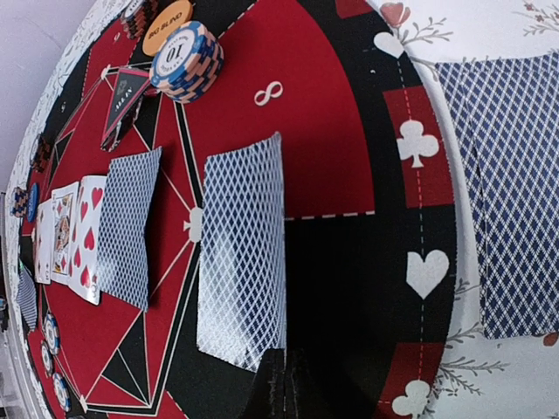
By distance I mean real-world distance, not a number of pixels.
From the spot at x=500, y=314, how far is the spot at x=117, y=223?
The distance separating the spot at x=500, y=314 and the spot at x=117, y=223 is roughly 187 mm.
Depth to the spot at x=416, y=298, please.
The z-distance from the camera to the spot at x=416, y=298 is 81 mm.
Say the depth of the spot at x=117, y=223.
The camera's distance to the spot at x=117, y=223 comes out to 158 mm.
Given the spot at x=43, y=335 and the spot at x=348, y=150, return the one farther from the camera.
As for the spot at x=43, y=335 and the spot at x=348, y=150, the farther away is the spot at x=43, y=335.
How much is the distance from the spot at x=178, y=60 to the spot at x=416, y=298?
The distance from the spot at x=178, y=60 to the spot at x=416, y=298 is 140 mm.
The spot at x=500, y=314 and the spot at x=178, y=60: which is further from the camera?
Comparing how far the spot at x=500, y=314 and the spot at x=178, y=60 are from the camera, the farther is the spot at x=178, y=60.
